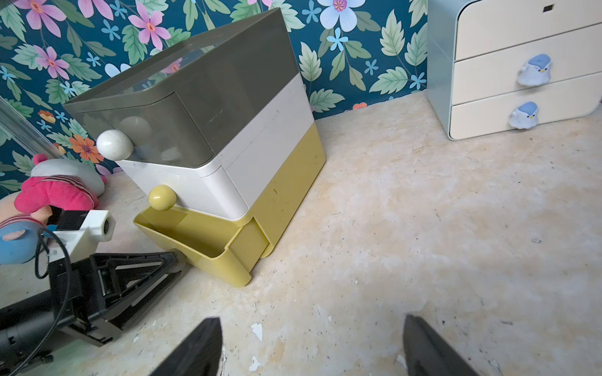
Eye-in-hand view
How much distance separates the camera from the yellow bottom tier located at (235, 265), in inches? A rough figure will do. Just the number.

11

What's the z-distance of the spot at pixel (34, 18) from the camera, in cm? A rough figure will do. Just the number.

51

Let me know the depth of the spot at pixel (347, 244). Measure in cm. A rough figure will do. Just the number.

30

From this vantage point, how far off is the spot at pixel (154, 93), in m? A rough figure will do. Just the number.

0.20

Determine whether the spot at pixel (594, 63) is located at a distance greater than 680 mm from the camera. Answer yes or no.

no

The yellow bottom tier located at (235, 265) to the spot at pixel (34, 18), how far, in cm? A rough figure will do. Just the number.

65

